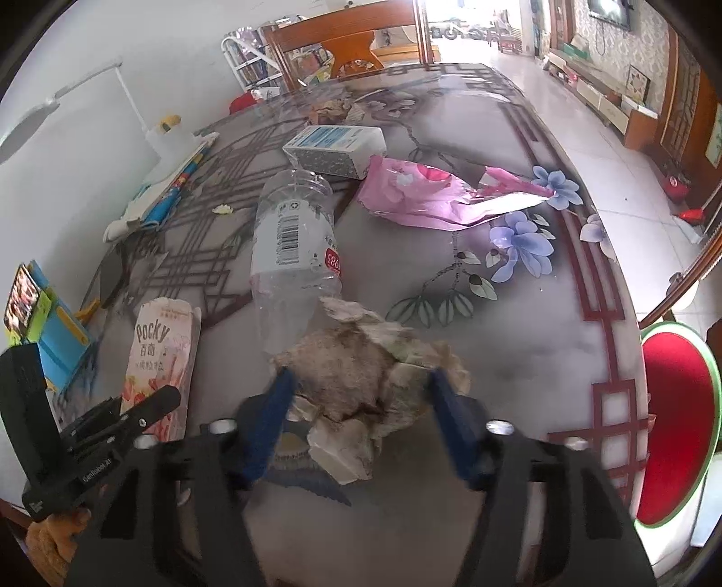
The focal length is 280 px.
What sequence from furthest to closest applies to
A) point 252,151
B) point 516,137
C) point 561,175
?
point 252,151, point 516,137, point 561,175

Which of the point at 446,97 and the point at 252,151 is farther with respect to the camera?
the point at 252,151

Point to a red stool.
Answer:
(673,425)

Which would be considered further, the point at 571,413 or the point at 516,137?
the point at 516,137

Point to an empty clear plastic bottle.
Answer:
(293,253)

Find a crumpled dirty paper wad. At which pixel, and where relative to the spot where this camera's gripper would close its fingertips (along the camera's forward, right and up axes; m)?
(366, 375), offset (-0.010, 0.001, 0.005)

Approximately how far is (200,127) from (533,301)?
3.589ft

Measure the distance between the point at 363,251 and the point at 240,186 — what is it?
0.242 meters

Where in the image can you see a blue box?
(59, 334)

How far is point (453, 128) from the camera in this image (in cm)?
28.0

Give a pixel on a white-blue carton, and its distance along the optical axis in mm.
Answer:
(336, 149), 242 mm

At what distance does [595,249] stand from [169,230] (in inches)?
21.16

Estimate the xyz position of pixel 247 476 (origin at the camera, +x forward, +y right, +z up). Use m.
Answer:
(0.060, -0.031, -0.047)

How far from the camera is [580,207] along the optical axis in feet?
0.604

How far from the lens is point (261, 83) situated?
0.818 metres

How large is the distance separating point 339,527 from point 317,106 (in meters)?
0.416

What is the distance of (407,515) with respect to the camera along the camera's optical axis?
4.88 inches

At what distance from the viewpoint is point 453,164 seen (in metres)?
0.247

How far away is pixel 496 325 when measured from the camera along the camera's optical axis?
16.4 cm

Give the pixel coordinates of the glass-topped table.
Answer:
(519, 325)

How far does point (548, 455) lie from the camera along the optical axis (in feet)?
0.203

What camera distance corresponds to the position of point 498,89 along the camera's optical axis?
0.324m

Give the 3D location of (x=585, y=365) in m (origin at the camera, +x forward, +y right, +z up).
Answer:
(0.132, 0.143, -0.039)
